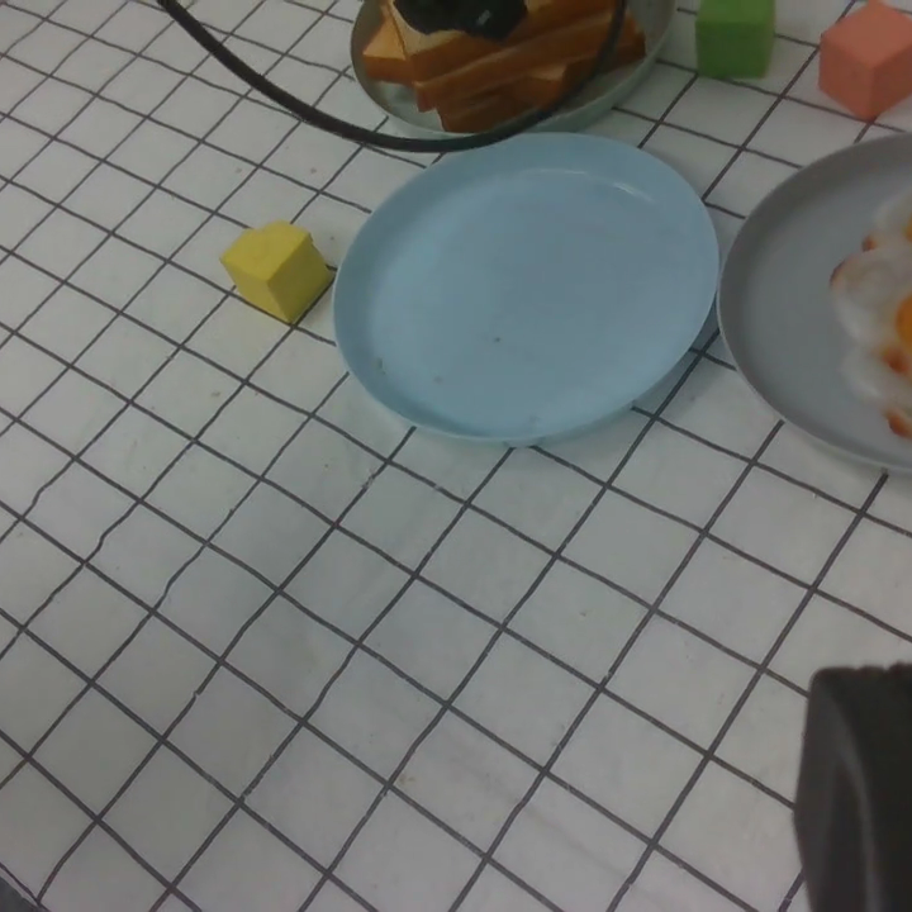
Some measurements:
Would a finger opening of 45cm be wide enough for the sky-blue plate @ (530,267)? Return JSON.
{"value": true}
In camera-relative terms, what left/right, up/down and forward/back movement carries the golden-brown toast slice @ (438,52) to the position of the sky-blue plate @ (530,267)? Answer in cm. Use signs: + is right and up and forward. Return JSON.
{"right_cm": 4.5, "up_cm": -11.1, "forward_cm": -1.2}
